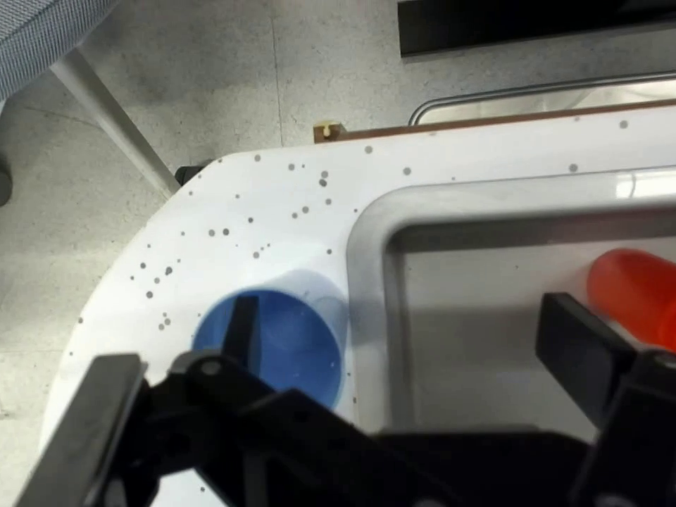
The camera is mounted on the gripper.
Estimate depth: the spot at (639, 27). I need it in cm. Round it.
69 cm
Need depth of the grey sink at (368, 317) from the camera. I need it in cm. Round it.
22 cm
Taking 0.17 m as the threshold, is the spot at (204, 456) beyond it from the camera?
No
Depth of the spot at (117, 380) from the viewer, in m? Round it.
0.10 m
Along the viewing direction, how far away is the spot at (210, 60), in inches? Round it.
31 in
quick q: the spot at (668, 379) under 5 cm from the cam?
No
